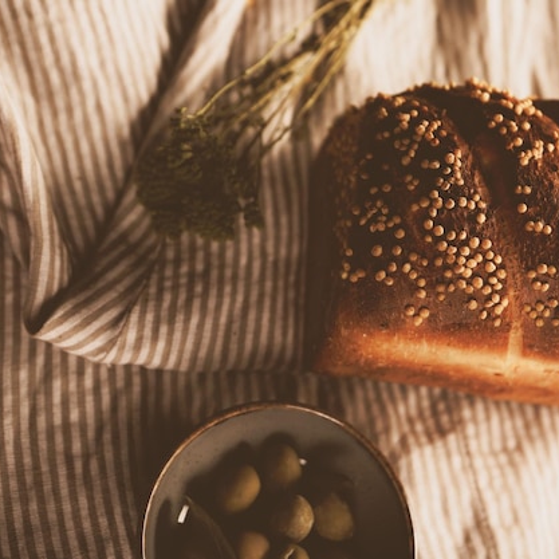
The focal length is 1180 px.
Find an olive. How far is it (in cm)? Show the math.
Pixel: (236, 488)
Endpoints: (223, 511), (250, 465)
Apparent span = √((250 - 223)² + (511 - 465)²) = 53 px
True span ≈ 2.0 cm
Distance from the camera = focal length × true span / apparent span = 1180 × 2.0 / 53 = 44.5 cm
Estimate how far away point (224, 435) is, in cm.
45.6
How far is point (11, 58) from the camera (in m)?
0.481
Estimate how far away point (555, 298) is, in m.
0.445
